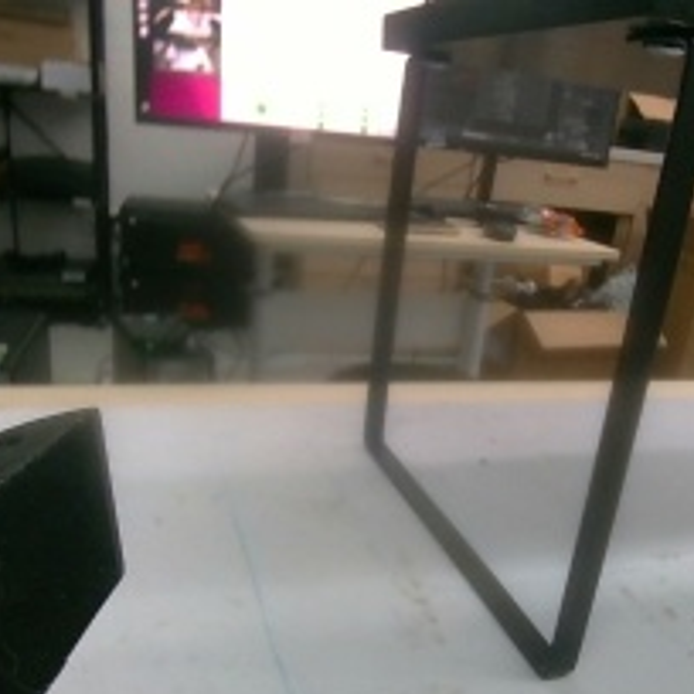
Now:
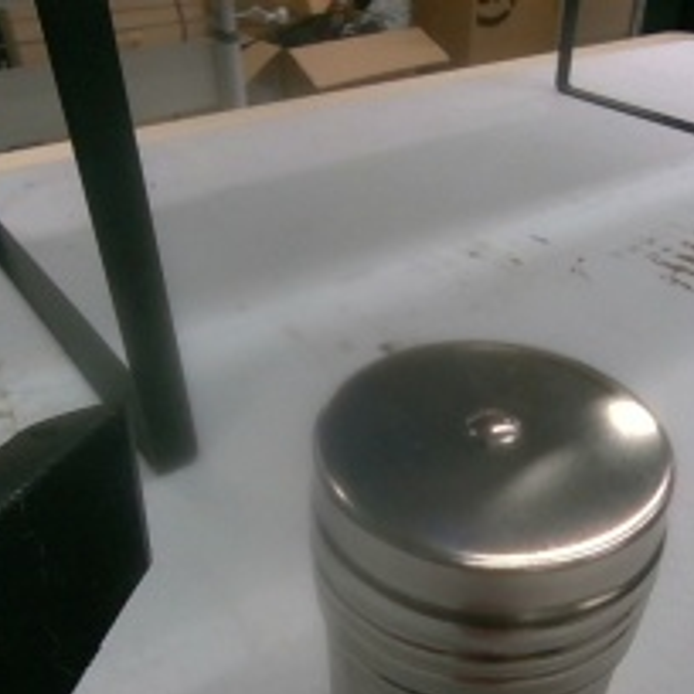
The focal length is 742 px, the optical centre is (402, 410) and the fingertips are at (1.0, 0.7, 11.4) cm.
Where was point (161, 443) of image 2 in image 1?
[547, 655]
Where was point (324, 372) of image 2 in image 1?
[656, 630]
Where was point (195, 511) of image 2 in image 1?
out of view
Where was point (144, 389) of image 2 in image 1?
[565, 614]
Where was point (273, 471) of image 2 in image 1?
out of view
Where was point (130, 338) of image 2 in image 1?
[573, 577]
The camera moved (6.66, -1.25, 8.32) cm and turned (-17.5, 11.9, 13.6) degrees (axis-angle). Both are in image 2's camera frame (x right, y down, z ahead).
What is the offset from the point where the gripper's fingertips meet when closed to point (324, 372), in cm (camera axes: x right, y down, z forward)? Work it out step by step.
Same point in image 1: (656, 630)
Lens distortion: small
Without the rotation = (656, 630) rotated by (17.5, -11.9, -13.6) degrees = (503, 351)
Disparity in x = 503 - 324 = 179 px
Pixels from centre = 503 - 402 = 101 px
Depth = (focal length * move right - pixels from centre * move ahead) / disparity = (742 * 6.66 - 101 * 8.32) / 179 = (4941.72 - 840.32) / 179 = 4101.4 / 179 = 22.9 cm
Right of the camera = (x - centre x) * depth / focal length = (324 - 402) * 22.9 / 742 = -2.4 cm
Down from the camera = (y - centre y) * depth / focal length = (372 - 410) * 22.9 / 742 = -1.2 cm
Offset = (right, down, depth) - fingertips = (-2.4, -1.2, 22.9) - (1.0, 0.7, 11.4) = (-3.4, -1.9, 11.5) cm
If I closed now, would that point be between the fingertips? no
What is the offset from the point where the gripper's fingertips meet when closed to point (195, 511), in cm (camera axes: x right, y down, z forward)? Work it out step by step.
Same point in image 1: out of view, so can't triangulate
Depth by eye: about 18.0 cm
Right of the camera = (x - centre x) * depth / focal length = (195 - 402) * 18.0 / 742 = -5.0 cm
Down from the camera = (y - centre y) * depth / focal length = (511 - 410) * 18.0 / 742 = 2.5 cm
Offset = (right, down, depth) - fingertips = (-5.0, 2.5, 18.0) - (1.0, 0.7, 11.4) = (-6.0, 1.8, 6.6) cm
If I closed now, would that point be between the fingertips? no
